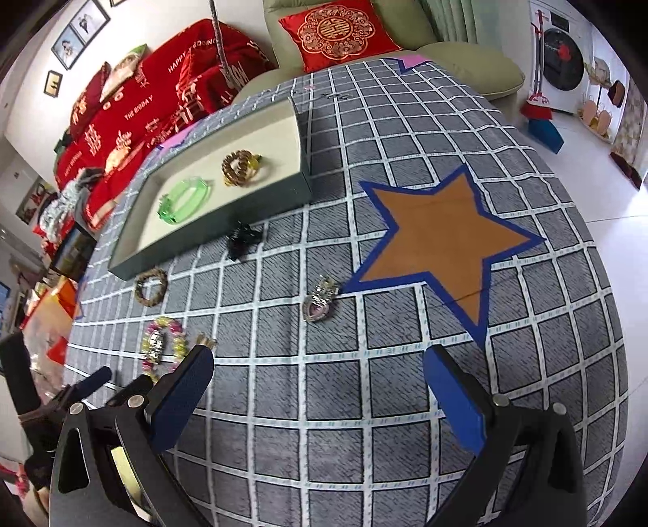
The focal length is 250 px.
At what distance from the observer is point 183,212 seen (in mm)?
261

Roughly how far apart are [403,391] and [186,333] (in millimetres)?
180

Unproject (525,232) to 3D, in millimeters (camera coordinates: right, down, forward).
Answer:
(158, -34, 139)

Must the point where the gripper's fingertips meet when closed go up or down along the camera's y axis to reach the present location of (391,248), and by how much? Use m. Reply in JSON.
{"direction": "up", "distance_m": 0.057}

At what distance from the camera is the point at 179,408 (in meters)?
0.071

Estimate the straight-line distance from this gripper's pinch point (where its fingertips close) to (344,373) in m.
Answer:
0.029

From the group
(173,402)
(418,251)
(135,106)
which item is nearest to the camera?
(173,402)

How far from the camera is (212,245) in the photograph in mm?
233

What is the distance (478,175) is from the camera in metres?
0.174

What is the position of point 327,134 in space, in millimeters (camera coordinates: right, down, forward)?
(12, -169, 262)

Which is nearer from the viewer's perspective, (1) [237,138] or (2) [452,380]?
(2) [452,380]

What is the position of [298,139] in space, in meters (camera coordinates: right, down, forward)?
(-0.019, -0.137, 0.221)

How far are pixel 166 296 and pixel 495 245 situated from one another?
299mm

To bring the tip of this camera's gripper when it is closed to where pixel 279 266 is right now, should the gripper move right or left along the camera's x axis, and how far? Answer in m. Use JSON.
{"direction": "left", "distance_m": 0.030}

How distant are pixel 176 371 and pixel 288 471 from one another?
0.102 meters

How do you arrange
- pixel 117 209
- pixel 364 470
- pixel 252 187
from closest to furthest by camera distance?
pixel 364 470 < pixel 252 187 < pixel 117 209

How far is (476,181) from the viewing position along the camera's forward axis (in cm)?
17.2

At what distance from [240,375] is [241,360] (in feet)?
0.036

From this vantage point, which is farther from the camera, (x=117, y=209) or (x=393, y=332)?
(x=117, y=209)

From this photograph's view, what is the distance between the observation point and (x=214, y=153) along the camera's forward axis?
336 mm

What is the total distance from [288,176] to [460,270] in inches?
5.72

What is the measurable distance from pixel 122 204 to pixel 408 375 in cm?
61.7

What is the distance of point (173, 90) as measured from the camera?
1.035 m

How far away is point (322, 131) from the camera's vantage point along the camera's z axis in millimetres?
268

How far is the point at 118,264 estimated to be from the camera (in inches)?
9.36

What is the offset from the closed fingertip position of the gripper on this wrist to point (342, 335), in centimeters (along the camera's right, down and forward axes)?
(1.4, 0.0, 2.4)
